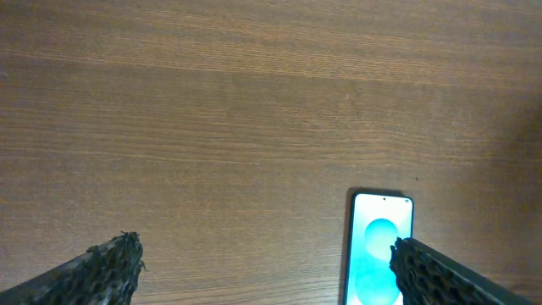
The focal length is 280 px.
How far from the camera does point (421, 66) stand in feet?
1.172

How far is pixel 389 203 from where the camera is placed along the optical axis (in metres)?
0.325

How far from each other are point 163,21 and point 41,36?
12.8 centimetres

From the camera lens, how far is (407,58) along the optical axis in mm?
356

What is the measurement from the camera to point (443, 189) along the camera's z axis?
1.136ft

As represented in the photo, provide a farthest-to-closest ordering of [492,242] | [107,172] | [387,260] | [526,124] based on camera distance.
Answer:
[526,124]
[492,242]
[387,260]
[107,172]

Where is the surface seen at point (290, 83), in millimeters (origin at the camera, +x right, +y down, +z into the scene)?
(22, -83, 330)

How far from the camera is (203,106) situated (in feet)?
1.028

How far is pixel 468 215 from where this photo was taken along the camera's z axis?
348mm

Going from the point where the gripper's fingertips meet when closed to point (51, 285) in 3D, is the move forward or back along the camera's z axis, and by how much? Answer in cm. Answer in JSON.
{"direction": "back", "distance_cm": 3.5}

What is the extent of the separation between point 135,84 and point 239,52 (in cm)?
12.3

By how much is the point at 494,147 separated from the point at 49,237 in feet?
1.769

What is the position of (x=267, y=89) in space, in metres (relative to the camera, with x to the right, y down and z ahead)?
(-0.005, -0.075, 0.326)

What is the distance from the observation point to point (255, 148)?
318mm

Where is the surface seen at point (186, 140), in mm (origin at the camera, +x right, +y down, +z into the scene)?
(-95, -14, 308)

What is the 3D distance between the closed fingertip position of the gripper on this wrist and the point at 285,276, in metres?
0.239

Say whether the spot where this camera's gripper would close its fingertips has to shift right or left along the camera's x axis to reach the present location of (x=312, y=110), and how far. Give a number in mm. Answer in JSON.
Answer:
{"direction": "right", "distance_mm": 51}

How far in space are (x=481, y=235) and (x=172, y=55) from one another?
44.1cm

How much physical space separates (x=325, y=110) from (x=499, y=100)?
0.248m

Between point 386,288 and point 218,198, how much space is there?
0.220 m

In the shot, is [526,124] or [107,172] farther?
[526,124]

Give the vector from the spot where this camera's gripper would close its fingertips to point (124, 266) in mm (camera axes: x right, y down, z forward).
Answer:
(-46, 3, -8)

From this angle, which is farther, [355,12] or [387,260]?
[355,12]

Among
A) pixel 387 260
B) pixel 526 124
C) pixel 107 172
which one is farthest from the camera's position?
pixel 526 124

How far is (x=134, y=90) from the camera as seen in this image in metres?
0.304

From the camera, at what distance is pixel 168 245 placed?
0.295 metres

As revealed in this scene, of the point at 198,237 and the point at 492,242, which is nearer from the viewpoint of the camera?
the point at 198,237
